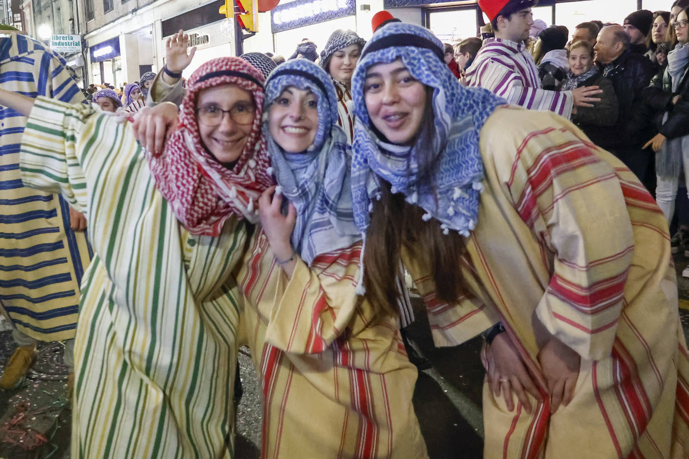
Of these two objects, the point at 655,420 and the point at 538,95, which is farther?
the point at 538,95

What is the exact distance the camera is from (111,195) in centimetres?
186

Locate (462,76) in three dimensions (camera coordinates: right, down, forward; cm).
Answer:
(118, -152, 535)

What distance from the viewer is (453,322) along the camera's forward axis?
199cm

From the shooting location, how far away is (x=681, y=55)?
4.11 metres

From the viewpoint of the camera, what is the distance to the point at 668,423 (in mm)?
1747

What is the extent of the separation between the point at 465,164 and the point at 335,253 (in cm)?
56

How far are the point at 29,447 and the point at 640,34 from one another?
217 inches

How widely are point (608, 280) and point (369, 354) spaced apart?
32.7 inches

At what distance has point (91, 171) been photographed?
1.88 meters

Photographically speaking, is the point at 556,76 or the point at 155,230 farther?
the point at 556,76

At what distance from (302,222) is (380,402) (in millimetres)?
708

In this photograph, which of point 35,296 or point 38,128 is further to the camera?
point 35,296

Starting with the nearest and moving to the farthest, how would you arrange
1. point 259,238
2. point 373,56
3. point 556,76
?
point 373,56
point 259,238
point 556,76

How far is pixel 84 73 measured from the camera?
27.7 metres

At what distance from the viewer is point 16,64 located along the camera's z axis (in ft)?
8.65

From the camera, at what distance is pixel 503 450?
1868 millimetres

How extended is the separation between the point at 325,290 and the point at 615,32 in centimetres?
376

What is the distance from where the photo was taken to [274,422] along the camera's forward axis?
1.99 m

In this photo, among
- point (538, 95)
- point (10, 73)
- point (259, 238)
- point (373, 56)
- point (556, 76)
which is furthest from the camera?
point (556, 76)

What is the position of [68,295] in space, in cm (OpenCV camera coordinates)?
(-143, 34, 277)

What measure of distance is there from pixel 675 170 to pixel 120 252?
4255 mm

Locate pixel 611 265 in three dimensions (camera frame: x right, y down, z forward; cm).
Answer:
(76, 10, 152)
